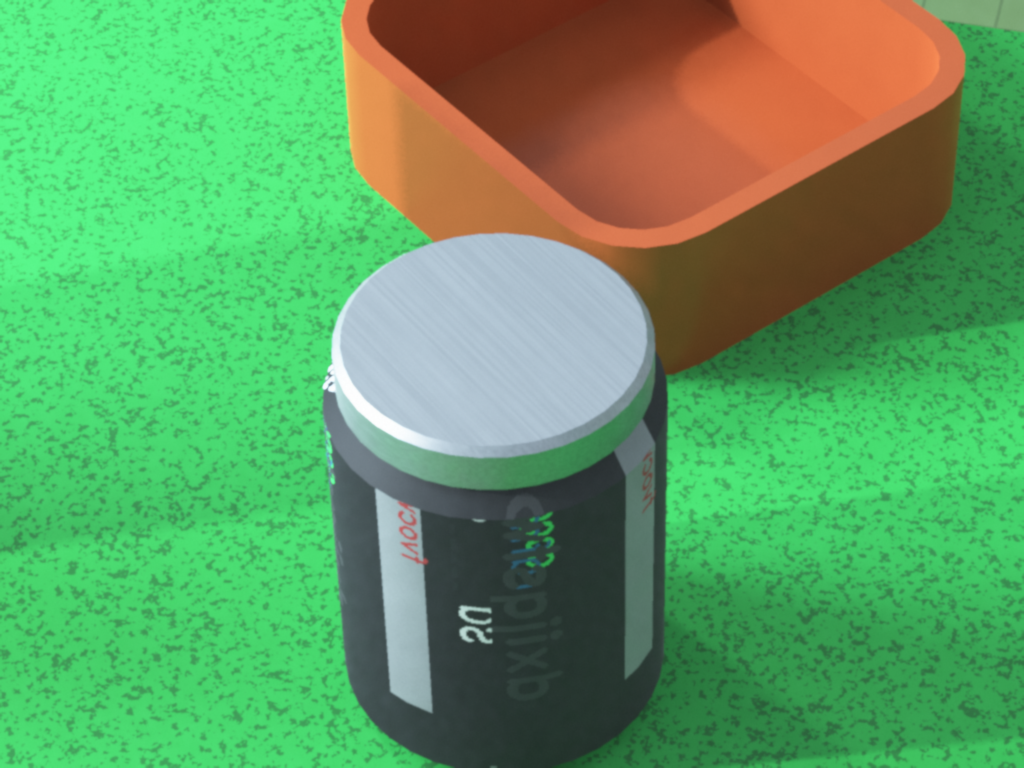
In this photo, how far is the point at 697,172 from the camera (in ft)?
3.331

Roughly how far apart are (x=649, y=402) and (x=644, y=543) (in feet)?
0.133

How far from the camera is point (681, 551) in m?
0.904

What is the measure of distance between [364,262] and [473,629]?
0.716ft

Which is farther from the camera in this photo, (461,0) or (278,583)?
(461,0)

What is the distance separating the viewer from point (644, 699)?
0.854 m

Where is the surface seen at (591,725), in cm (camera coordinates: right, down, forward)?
(2.1, 8.9, 83.8)

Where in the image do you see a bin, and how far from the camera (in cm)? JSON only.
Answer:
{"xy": [666, 140], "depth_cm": 102.7}

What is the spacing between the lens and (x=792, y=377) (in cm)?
95.3

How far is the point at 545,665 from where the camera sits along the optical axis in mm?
813

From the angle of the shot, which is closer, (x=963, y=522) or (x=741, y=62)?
(x=963, y=522)

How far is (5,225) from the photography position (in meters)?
1.009

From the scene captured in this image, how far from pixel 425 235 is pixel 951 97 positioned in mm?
168

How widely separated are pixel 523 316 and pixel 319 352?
0.181 meters

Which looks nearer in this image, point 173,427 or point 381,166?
point 173,427

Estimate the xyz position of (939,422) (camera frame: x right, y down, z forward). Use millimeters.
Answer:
(125, 11, 938)

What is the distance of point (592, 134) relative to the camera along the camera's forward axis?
1.030 m

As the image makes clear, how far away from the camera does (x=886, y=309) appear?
38.30 inches
